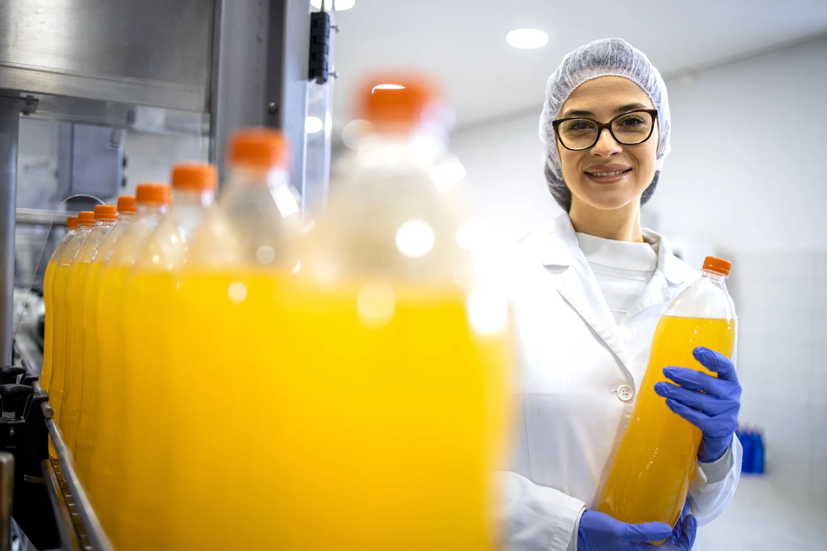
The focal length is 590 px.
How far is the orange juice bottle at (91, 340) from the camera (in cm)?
52.6
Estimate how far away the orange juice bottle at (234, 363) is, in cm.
33.9
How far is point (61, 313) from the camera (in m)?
0.673
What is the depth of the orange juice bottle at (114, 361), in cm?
46.4
